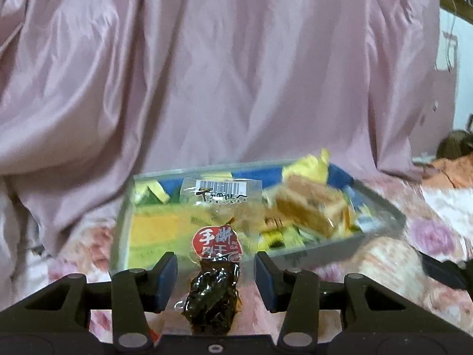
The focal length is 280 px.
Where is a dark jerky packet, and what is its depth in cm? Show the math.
Position in the image: (211, 303)
Endpoints: (190, 288), (239, 301)
Size in pixels = sqrt((239 - 190)^2 + (301 - 288)^2) = 51 px
Physical size: about 2.4 cm
Depth = focal length * physical size / size in pixels = 280 * 2.4 / 51 = 13.2 cm
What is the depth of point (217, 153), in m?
0.566
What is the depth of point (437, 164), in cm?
67.5
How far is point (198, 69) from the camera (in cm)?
51.7
